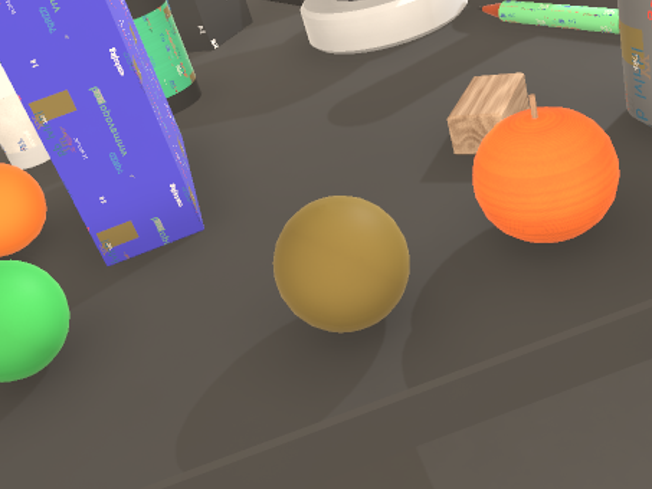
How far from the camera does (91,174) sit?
0.400 metres

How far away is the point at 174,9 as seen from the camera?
720mm

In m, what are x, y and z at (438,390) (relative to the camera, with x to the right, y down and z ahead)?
(0.042, 0.055, 0.287)

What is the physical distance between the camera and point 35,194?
18.25 inches

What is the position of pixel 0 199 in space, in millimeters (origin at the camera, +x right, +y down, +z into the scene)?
(-194, -27, 445)

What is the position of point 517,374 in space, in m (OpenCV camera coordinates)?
(0.073, 0.050, 0.292)

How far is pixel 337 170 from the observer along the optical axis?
1.469 feet

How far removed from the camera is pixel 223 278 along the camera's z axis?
1.264ft

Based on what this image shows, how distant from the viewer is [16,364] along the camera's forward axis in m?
0.336

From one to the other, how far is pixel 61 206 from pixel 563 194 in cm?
35.3

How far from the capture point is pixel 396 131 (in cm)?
46.9

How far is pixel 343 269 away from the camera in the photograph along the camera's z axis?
0.287 meters

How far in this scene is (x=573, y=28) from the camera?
1.699ft
